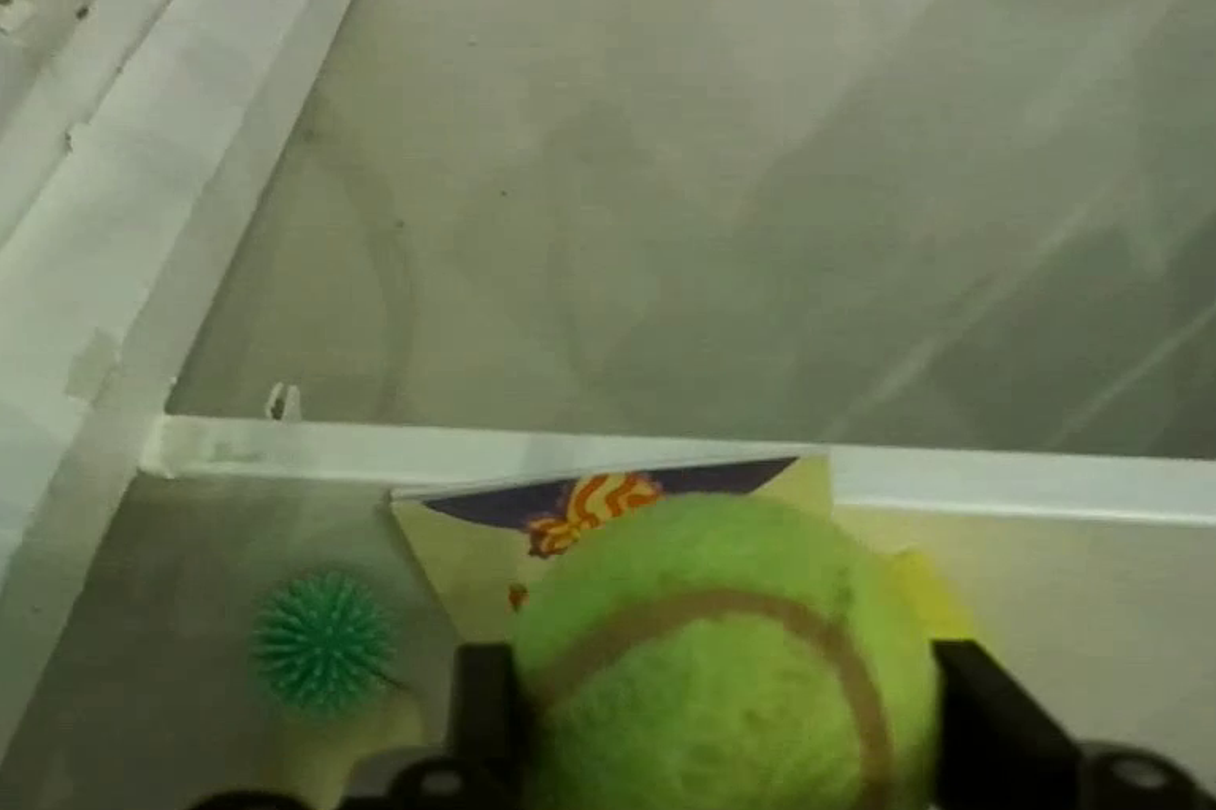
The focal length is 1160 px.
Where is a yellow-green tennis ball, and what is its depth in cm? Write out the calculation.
Location: (726, 717)
Edge pixels: (535, 716), (939, 696)
Apparent size = sqrt((939 - 535)^2 + (716 - 696)^2) = 404 px
True size: about 5.3 cm
Distance from the camera = focal length * true size / apparent size = 1160 * 5.3 / 404 = 15.2 cm
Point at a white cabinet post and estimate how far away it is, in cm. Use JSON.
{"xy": [13, 433], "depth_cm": 25.7}
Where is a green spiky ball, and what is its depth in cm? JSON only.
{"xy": [325, 641], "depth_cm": 30.1}
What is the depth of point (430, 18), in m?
0.477
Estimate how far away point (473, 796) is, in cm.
12.0
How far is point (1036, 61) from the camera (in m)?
0.451
